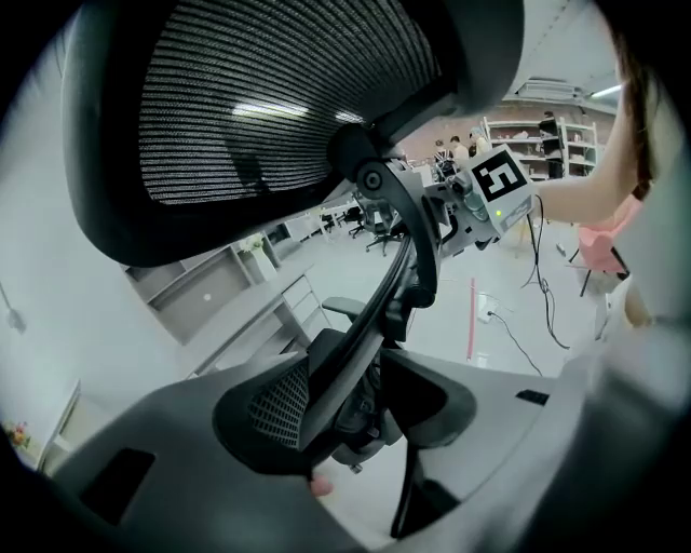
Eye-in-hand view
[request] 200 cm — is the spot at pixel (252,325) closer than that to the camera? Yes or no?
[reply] Yes.
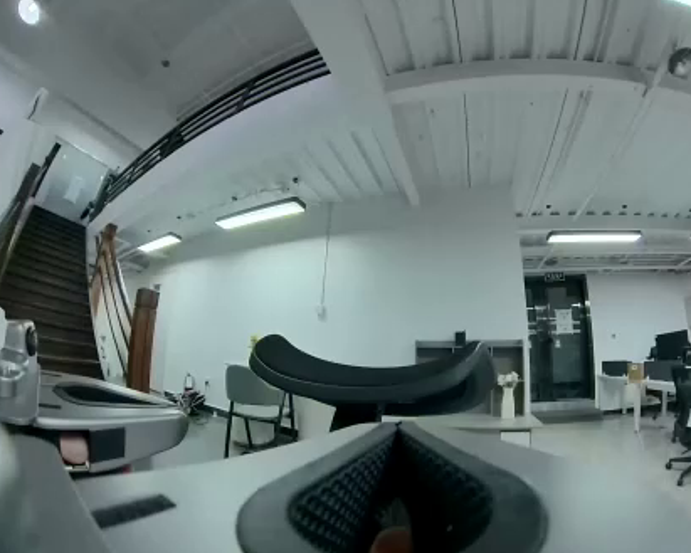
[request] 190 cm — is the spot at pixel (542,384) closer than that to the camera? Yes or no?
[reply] No.
